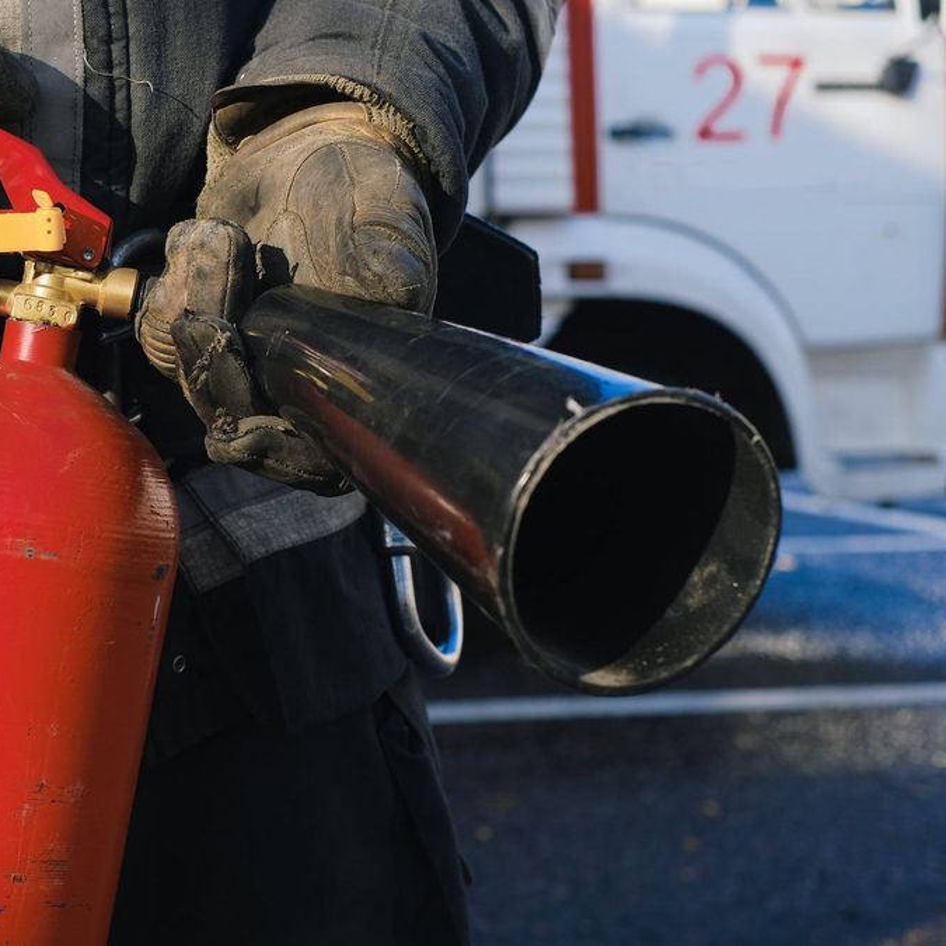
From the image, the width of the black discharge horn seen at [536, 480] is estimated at 9.1 centimeters.
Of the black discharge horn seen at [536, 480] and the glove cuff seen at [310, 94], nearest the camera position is the black discharge horn.
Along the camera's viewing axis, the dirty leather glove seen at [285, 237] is 105.1 centimeters out.
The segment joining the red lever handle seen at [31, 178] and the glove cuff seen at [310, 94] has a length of 14.1 centimeters.
